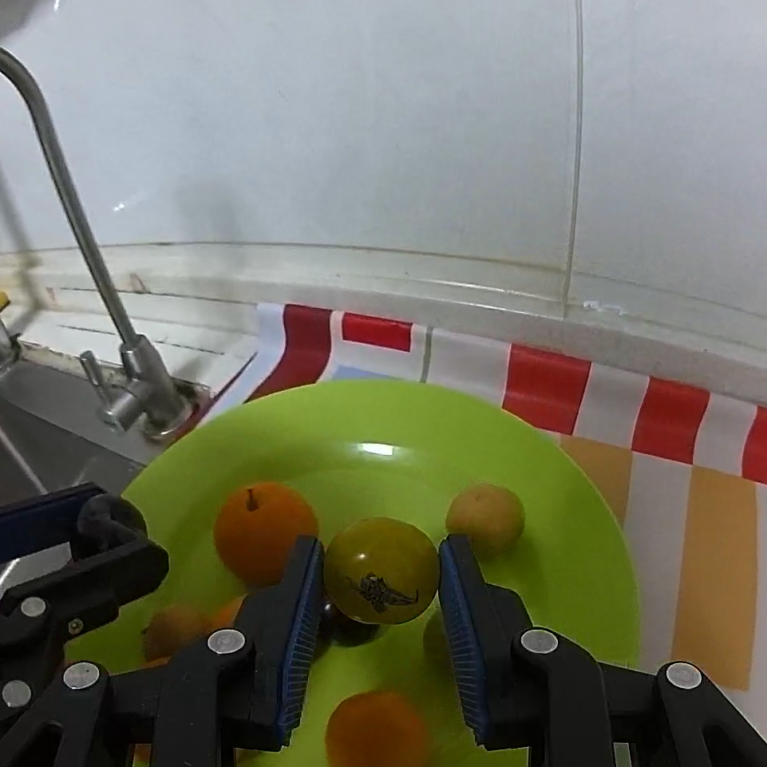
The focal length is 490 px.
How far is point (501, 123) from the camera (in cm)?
18.5
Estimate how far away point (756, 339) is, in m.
0.194
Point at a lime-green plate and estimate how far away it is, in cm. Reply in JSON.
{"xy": [550, 475], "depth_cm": 19.1}
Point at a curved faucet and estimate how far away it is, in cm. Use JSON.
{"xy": [71, 203], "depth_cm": 18.7}
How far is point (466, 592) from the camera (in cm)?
9.5
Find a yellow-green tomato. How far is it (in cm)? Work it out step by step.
Pixel: (380, 571)
Edge pixels: (381, 517), (381, 626)
Size in the image = 626 - 517 = 109 px
Actual size: about 2.7 cm
Depth = focal length * actual size / size in the image = 490 * 2.7 / 109 = 12.1 cm
